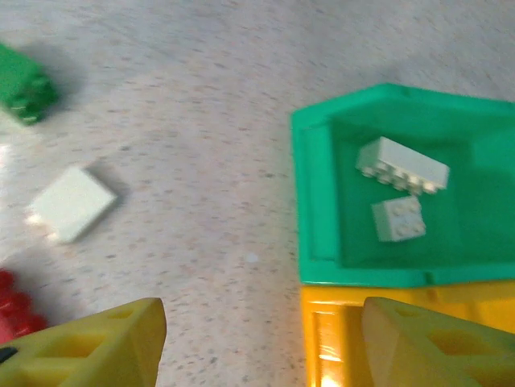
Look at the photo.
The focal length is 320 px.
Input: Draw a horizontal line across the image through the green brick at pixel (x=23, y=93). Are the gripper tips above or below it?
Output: In the image, the gripper tips are below the green brick at pixel (x=23, y=93).
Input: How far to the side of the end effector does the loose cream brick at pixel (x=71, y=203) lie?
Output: Looks like 11.5 centimeters to the left.
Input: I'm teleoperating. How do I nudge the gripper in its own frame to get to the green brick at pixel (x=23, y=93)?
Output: The hand-frame displacement from the fingertips to the green brick at pixel (x=23, y=93) is 13.7 centimeters to the left, 4.6 centimeters up and 11.9 centimeters forward.
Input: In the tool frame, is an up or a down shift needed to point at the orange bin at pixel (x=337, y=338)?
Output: In the end effector's frame, the vertical direction toward the orange bin at pixel (x=337, y=338) is down.
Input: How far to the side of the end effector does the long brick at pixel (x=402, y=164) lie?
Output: Looks like 10.8 centimeters to the right.
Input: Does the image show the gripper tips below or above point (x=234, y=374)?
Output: In the image, the gripper tips are above point (x=234, y=374).
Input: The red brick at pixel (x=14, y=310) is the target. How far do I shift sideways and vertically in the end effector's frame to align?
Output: The sideways and vertical offset from the gripper's axis to the red brick at pixel (x=14, y=310) is 13.2 centimeters to the left and 5.6 centimeters down.
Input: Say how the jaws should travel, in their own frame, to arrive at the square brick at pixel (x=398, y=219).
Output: It's 10.8 centimeters to the right, 5.3 centimeters down and 14.5 centimeters forward in the gripper's frame.
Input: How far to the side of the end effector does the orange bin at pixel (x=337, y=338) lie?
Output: Looks like 4.7 centimeters to the right.
